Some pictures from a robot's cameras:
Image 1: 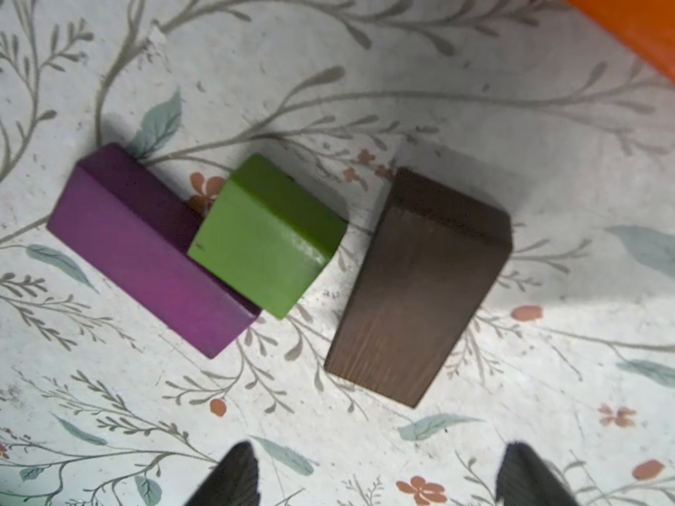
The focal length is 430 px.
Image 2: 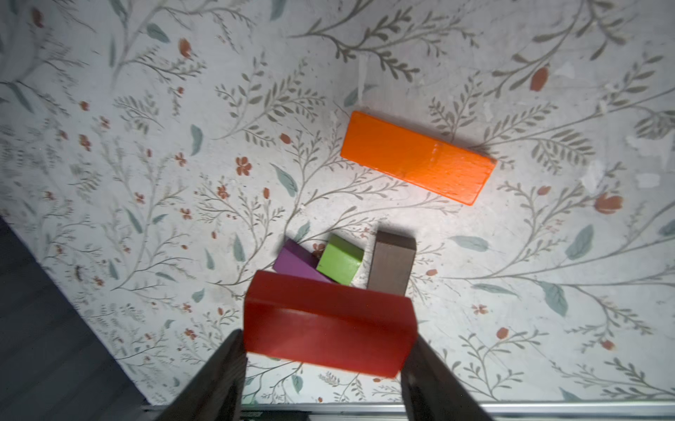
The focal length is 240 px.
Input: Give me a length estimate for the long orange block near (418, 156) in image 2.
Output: 8.9cm
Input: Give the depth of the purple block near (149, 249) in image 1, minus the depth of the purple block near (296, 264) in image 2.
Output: -9.1cm
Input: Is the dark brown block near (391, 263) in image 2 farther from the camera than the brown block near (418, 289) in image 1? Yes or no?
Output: yes
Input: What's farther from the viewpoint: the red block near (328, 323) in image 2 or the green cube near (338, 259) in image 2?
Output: the green cube
